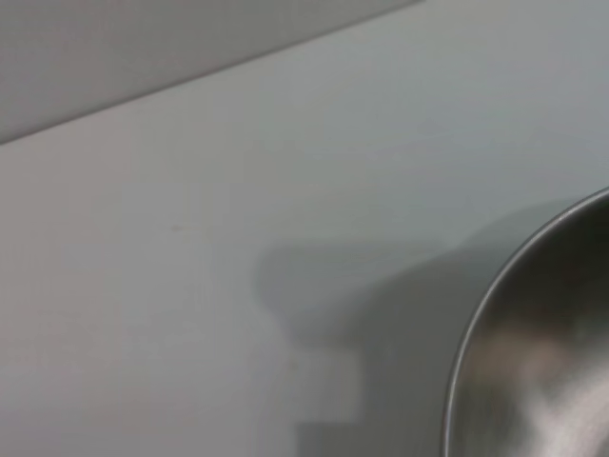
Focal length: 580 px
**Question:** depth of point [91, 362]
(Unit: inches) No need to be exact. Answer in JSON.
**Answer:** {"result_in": 12}

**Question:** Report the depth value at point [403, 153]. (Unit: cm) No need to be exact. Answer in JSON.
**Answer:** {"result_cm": 35}

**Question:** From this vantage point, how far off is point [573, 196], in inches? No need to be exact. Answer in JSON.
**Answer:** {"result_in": 13}

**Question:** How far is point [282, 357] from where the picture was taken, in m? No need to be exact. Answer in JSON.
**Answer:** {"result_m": 0.30}

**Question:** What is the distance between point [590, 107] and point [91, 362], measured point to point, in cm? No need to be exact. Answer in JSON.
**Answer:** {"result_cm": 33}

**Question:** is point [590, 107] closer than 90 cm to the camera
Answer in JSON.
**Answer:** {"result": true}

